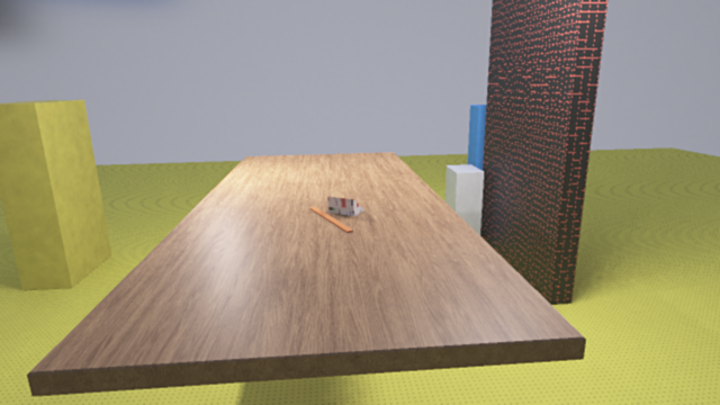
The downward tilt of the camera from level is 15°.
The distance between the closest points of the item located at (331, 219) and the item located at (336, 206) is 1.3 centimeters.
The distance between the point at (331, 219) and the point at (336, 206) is 6.0 centimeters.
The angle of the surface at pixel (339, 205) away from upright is 0°.
